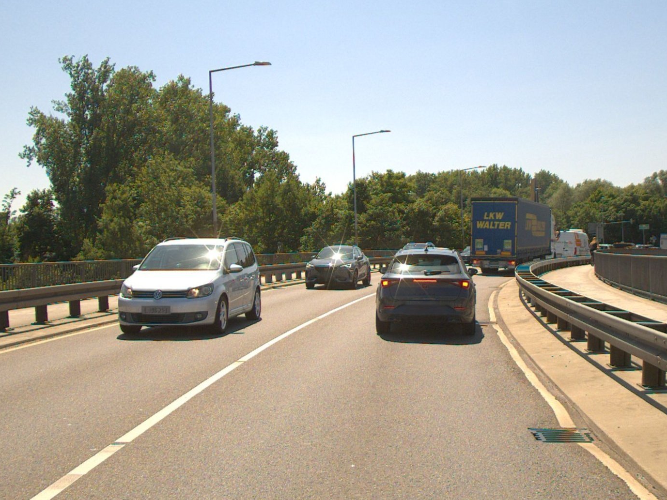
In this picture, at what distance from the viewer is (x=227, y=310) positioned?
45.6ft

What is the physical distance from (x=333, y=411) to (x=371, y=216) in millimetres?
68096

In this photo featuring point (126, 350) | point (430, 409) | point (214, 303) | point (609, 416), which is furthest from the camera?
point (214, 303)

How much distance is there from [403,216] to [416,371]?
67.1m

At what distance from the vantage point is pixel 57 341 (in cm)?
1280

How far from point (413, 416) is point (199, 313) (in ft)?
23.5

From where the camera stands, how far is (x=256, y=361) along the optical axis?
34.1 feet

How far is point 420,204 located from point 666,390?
68.7 meters

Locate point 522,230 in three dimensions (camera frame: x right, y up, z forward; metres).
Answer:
(10.51, 1.05, 43.04)

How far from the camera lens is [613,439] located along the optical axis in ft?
19.7

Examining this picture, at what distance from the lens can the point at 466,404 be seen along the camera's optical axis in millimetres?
7594

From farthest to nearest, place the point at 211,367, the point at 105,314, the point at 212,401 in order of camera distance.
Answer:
the point at 105,314 → the point at 211,367 → the point at 212,401

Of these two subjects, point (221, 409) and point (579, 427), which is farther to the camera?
point (221, 409)

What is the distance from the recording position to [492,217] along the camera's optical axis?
137 feet

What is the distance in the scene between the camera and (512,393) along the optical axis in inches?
320

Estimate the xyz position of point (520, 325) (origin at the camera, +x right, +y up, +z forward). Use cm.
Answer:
(339, -131, 1399)

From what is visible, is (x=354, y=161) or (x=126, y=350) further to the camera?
(x=354, y=161)

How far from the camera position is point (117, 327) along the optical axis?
1487cm

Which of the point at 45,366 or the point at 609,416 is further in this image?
the point at 45,366

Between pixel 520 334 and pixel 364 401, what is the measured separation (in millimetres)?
5794

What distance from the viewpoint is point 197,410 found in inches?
289

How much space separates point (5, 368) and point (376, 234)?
223 feet

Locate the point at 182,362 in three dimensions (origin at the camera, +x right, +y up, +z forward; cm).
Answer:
(-196, -140, 1035)
